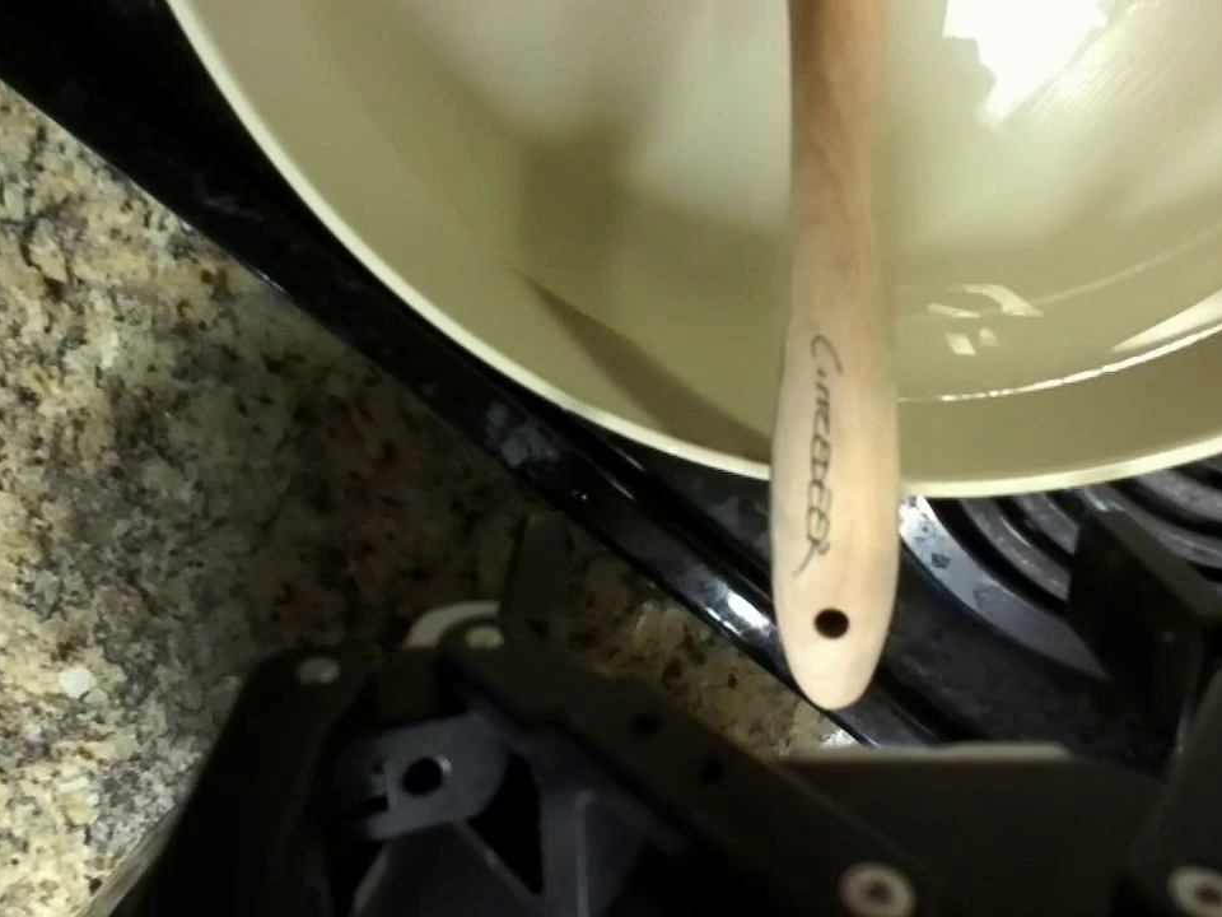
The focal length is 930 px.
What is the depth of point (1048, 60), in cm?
20.4
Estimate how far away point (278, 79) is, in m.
0.169
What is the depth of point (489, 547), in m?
0.326
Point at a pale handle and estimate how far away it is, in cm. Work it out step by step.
Location: (835, 469)
Edges: (783, 354), (890, 354)
Span in the image = 890 - 783 = 107 px
Physical span: about 1.8 cm
Distance = focal length * physical span / span in the image = 930 * 1.8 / 107 = 15.6 cm
